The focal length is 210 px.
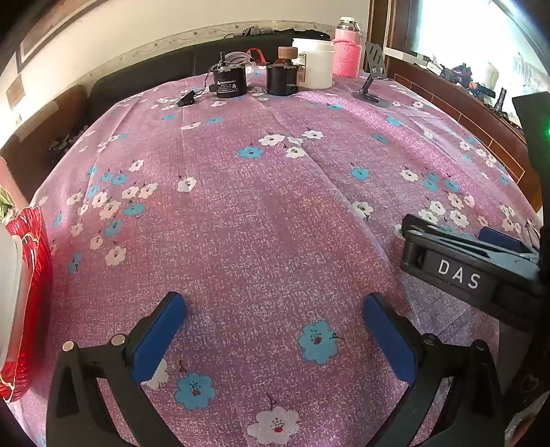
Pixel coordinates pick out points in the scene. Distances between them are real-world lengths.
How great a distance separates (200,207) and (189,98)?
0.911ft

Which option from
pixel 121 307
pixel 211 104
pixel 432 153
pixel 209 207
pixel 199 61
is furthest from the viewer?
pixel 199 61

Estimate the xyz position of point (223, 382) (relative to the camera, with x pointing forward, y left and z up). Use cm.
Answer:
(8.5, 2.6, -7.6)

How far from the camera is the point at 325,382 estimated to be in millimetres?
85

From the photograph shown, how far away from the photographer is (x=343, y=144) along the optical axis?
206 mm

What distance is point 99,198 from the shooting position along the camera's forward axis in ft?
0.544

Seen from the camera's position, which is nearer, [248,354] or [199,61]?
[248,354]

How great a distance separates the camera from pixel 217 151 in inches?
7.77

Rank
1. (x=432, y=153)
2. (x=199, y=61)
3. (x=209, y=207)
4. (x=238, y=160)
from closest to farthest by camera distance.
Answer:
(x=209, y=207) < (x=238, y=160) < (x=432, y=153) < (x=199, y=61)

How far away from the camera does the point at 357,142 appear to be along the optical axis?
0.210 meters

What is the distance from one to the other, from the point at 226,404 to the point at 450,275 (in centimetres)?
13.0

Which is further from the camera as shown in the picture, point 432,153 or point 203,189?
point 432,153

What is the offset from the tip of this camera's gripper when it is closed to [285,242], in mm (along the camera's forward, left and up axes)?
(4, -7, 28)

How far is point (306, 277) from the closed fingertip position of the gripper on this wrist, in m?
0.023

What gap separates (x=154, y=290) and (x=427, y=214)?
0.220 m

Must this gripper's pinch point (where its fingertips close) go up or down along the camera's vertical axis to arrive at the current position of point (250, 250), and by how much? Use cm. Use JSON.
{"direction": "up", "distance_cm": 2.3}

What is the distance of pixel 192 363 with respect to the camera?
0.090m

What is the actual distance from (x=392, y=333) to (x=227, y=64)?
0.424 metres

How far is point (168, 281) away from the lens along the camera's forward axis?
118 millimetres

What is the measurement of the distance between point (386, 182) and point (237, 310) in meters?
0.165

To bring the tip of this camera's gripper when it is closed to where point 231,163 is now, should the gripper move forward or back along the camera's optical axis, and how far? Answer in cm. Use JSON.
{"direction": "forward", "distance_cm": 5.4}

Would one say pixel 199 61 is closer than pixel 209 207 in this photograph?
No

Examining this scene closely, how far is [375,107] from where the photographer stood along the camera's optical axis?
29.2 centimetres

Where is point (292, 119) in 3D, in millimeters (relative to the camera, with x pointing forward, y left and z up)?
(241, -23, 144)

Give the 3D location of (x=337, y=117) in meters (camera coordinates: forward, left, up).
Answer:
(0.248, -0.086, 0.156)

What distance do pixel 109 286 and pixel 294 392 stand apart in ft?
0.449

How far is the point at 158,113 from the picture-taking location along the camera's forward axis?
29.0 cm
